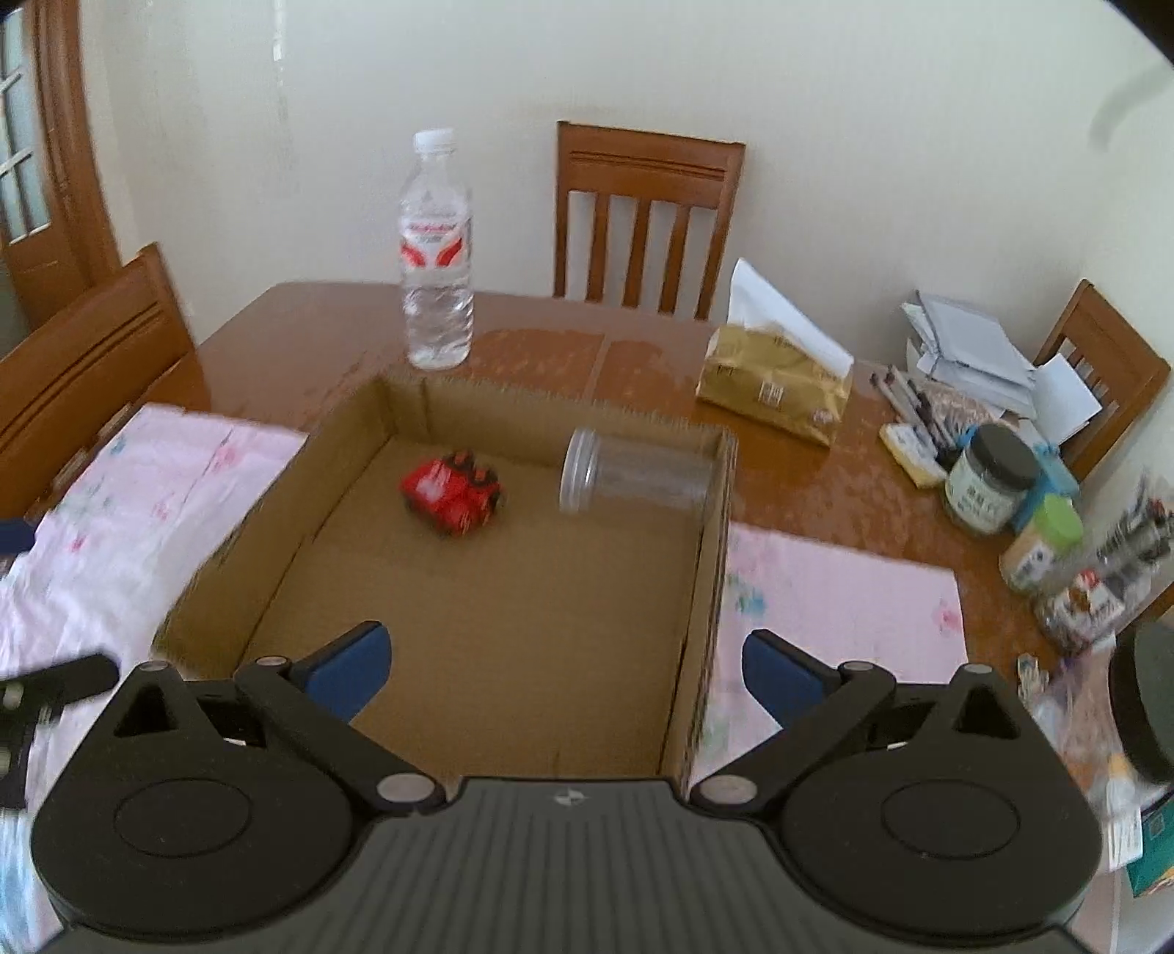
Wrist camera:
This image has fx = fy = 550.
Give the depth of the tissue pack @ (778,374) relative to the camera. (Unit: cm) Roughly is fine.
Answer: 43
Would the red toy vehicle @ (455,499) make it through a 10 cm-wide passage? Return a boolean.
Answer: true
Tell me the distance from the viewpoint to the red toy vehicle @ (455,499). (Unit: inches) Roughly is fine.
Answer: 13
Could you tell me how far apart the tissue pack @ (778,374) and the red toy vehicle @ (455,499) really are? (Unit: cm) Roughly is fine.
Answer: 28
